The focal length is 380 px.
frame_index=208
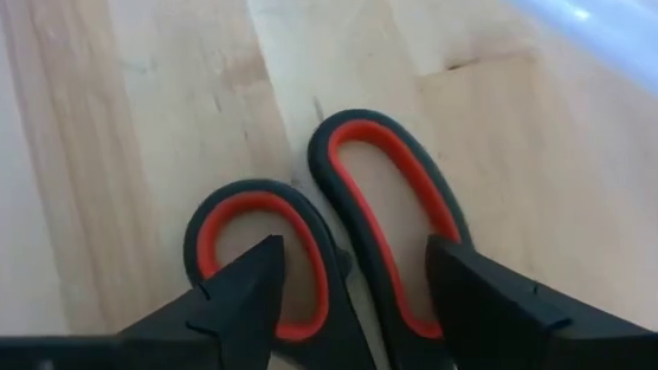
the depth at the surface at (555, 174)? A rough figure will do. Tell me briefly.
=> It's about 10 cm away.
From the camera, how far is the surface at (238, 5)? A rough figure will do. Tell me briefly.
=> The depth is 11 cm.
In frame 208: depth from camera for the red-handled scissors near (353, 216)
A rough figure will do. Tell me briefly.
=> Its depth is about 10 cm.
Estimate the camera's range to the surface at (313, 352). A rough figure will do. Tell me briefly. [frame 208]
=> That's 9 cm.
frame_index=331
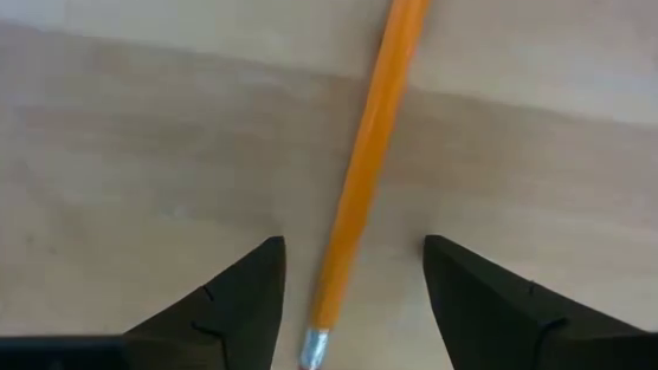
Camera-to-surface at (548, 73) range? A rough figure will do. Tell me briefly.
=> 9 cm.
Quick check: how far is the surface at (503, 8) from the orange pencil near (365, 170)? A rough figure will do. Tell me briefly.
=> roughly 5 cm
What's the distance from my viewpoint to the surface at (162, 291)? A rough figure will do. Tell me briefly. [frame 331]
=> That's 11 cm.
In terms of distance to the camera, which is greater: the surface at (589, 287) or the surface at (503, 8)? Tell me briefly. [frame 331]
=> The surface at (589, 287), by depth.
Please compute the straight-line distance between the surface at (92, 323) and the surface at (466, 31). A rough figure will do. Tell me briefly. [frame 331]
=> roughly 13 cm
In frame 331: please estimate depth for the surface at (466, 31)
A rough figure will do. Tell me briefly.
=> It's roughly 9 cm from the lens.
